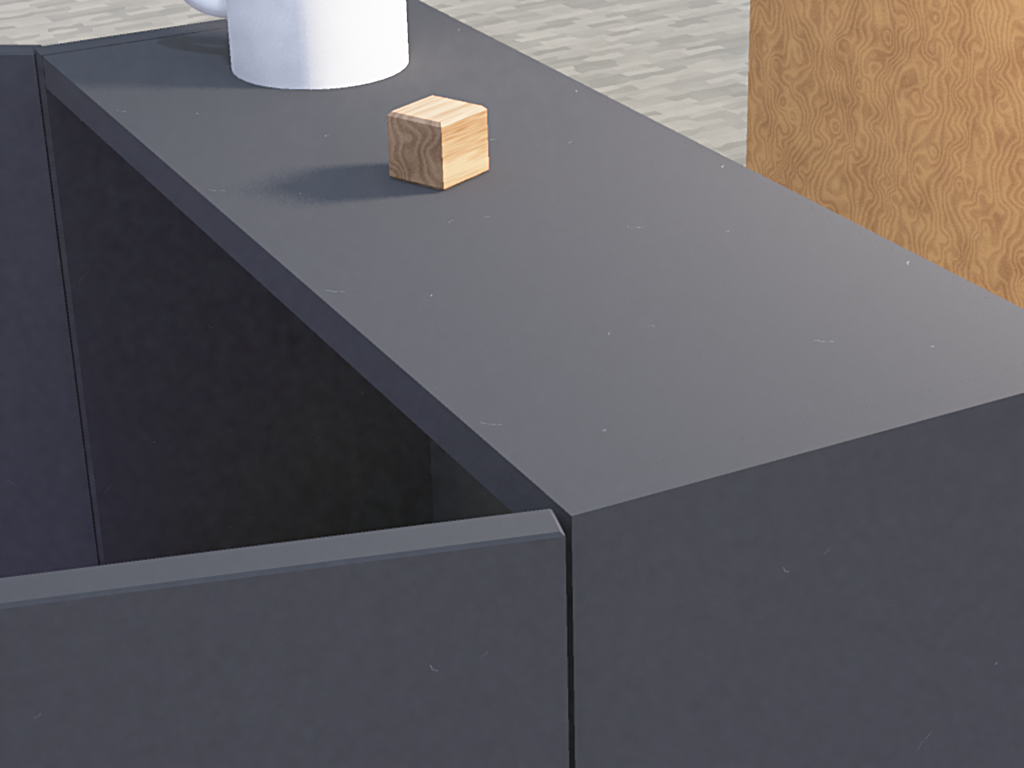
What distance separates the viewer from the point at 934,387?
1.901 ft

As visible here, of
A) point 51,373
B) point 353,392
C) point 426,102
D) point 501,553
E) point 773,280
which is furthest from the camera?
point 353,392

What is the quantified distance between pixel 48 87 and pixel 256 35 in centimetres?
11.7

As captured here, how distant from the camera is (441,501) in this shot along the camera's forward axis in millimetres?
1087

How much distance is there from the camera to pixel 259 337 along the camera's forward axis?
1.013 meters

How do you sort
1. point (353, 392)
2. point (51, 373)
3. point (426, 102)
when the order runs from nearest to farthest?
point (426, 102) < point (51, 373) < point (353, 392)

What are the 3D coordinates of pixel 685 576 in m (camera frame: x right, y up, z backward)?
(0.045, -0.050, -0.541)

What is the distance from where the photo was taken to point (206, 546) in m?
1.043

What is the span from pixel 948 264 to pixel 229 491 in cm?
56.1

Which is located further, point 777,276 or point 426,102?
point 426,102

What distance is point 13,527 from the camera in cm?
102.2

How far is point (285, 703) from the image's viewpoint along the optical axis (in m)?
0.512

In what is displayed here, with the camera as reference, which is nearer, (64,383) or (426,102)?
(426,102)

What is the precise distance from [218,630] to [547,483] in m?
0.093

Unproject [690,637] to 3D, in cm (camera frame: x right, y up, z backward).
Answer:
(4.8, -6.8, -55.0)

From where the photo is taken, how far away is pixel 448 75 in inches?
34.18

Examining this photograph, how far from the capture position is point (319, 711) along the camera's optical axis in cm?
51.5

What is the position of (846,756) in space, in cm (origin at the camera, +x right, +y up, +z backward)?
(9.7, -10.8, -59.6)

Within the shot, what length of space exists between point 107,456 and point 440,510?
18.6 centimetres

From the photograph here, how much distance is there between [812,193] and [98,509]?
2.160 feet

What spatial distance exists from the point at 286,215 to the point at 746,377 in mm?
203

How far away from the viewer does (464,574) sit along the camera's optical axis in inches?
20.00

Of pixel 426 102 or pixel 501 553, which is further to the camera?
pixel 426 102
